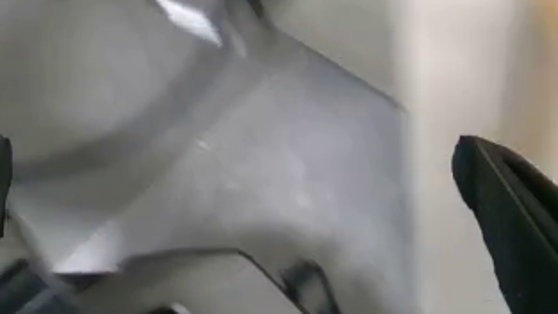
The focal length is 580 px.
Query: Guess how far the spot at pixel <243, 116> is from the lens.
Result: 1.038 m
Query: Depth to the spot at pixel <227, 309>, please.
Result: 0.736 m
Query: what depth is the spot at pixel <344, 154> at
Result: 0.948 m
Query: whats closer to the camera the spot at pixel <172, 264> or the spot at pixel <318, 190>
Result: the spot at pixel <172, 264>
